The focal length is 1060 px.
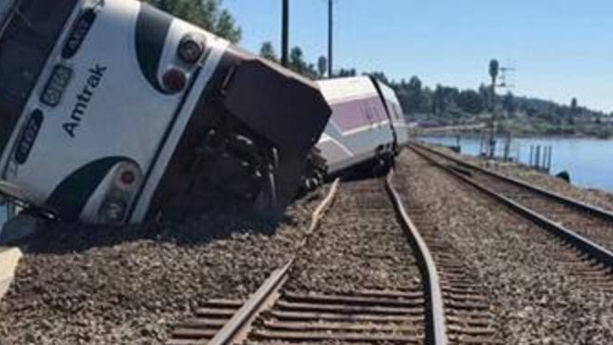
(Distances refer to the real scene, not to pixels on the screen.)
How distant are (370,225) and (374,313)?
7700 millimetres

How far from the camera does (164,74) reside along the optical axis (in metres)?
13.9

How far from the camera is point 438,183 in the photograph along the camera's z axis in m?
30.8

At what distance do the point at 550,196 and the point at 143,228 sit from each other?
50.8 ft

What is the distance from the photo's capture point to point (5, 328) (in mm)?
9023

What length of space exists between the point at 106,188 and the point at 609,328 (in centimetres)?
712

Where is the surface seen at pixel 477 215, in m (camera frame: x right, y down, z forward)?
(3.31, 0.83, 20.39)

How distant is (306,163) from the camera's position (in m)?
16.1

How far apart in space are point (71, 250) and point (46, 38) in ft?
9.43

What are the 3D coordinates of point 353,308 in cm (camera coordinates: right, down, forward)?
(43, 124, 965)

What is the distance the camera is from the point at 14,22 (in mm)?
13514

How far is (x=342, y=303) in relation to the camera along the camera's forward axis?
9968 mm

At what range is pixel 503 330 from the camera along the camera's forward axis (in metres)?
8.80

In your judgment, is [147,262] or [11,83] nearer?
[147,262]

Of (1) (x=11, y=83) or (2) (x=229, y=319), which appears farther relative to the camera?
(1) (x=11, y=83)

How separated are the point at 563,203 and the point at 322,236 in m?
11.2

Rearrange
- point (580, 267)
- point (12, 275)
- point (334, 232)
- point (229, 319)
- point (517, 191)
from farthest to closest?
point (517, 191) → point (334, 232) → point (580, 267) → point (12, 275) → point (229, 319)

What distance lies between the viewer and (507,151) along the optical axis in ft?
247

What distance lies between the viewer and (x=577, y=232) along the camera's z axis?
1769 centimetres

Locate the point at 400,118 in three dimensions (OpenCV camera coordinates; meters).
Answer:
(3.23, -1.84, 36.23)

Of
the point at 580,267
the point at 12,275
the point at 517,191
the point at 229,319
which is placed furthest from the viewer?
the point at 517,191

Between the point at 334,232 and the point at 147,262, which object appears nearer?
the point at 147,262

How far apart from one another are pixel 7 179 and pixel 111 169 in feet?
4.37
